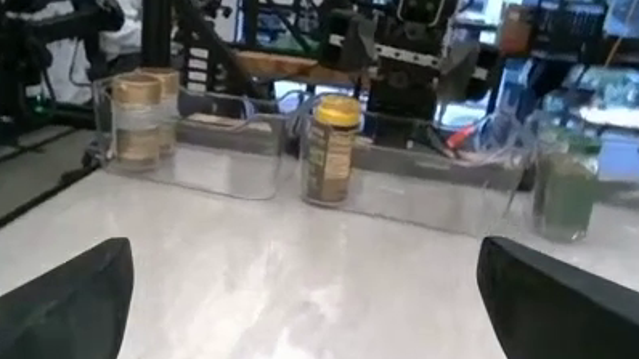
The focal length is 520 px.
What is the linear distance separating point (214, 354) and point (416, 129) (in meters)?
0.356

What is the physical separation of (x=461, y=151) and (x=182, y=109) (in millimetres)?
348

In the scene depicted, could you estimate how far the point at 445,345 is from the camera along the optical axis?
1.279ft

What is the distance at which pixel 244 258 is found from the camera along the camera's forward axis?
0.471 metres

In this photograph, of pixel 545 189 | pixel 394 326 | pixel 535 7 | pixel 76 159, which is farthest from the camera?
pixel 535 7

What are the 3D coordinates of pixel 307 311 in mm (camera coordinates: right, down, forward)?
(-10, 103, 406)

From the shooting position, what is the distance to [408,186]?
1.954 ft

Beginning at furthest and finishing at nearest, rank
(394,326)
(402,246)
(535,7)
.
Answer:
1. (535,7)
2. (402,246)
3. (394,326)

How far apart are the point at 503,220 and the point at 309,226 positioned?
0.212 metres

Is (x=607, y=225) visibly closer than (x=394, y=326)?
No

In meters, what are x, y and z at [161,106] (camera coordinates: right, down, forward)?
(-0.200, -0.092, 0.638)

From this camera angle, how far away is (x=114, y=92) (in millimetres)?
617

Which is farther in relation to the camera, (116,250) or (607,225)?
(607,225)

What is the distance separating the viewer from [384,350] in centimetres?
37.5

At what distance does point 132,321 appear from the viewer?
0.369 m

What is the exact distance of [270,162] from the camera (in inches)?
23.59

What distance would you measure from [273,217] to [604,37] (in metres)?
3.453

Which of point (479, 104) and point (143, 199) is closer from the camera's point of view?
point (143, 199)

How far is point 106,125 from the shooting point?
0.627 metres

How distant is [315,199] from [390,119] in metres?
0.127

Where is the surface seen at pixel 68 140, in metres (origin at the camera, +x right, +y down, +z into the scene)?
(-0.378, -0.059, 0.746)

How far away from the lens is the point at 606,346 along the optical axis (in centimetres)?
7.7

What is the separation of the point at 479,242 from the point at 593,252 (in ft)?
0.387
